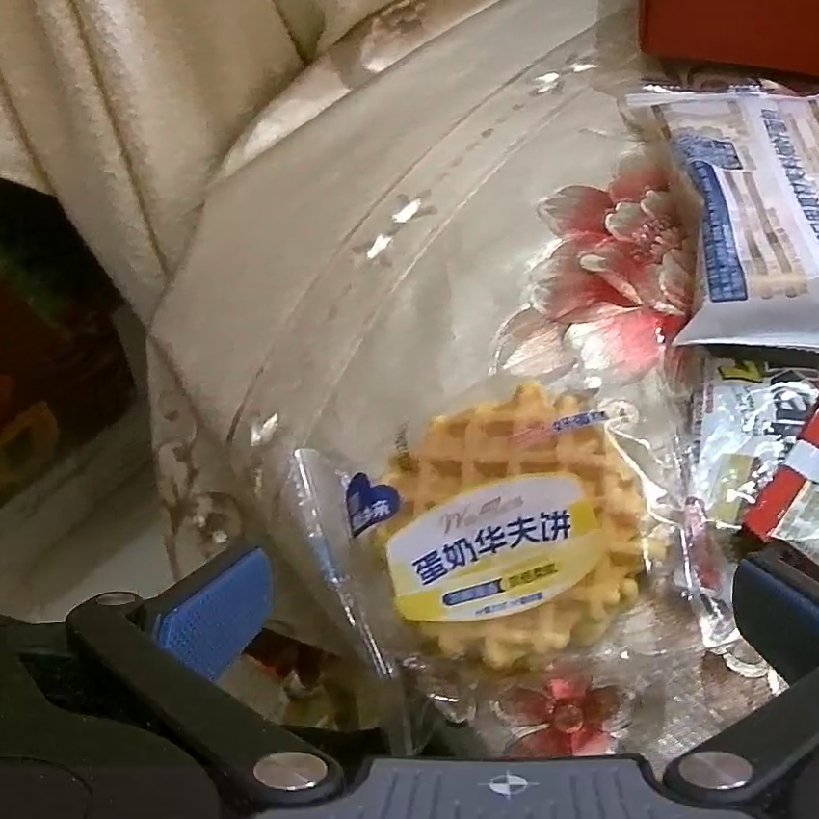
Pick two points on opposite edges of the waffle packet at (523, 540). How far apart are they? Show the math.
Physical span ≈ 10.5 cm
Opposite edges: (329, 589), (679, 501)
Span in the image = √((679 - 329)² + (589 - 501)²) = 361 px
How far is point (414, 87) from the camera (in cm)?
31.6
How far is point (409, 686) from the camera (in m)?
0.193
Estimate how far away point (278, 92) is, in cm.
34.4
